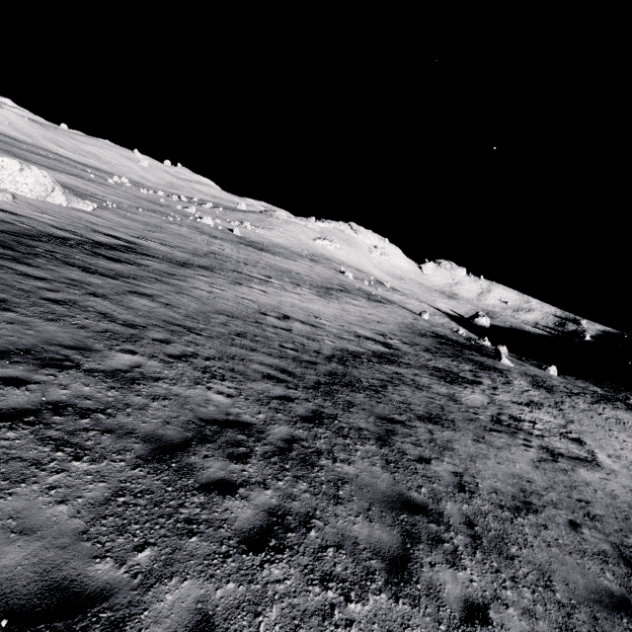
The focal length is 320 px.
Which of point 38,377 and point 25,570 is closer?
point 25,570

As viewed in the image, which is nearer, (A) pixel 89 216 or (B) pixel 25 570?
(B) pixel 25 570

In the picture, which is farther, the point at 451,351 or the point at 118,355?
the point at 451,351

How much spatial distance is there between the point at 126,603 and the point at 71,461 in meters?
2.18

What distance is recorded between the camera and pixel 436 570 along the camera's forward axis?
504 cm

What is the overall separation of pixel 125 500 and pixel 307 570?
2.56 metres

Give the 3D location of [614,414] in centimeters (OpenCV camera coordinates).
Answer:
(2176, 716, 2302)

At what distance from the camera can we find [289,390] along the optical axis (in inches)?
381

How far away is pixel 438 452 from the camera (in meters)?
9.42

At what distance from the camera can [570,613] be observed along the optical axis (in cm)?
526

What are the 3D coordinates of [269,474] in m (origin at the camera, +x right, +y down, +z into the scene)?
(-0.85, 2.88, 5.73)

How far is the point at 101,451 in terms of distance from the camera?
4762 millimetres

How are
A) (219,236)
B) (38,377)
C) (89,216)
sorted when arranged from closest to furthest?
(38,377) → (89,216) → (219,236)

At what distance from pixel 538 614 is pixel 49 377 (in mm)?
9276

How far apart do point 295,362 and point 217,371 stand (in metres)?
3.89

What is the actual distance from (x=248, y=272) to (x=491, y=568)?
26422mm

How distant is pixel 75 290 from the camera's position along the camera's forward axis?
10664 millimetres

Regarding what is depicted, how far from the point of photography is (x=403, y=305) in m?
59.6

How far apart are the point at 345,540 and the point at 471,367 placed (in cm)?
2295

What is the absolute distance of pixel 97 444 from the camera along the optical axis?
4.86m

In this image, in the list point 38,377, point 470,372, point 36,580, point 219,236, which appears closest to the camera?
point 36,580

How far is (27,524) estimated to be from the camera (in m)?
3.42

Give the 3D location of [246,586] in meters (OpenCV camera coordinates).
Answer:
(-0.81, 3.15, 3.68)
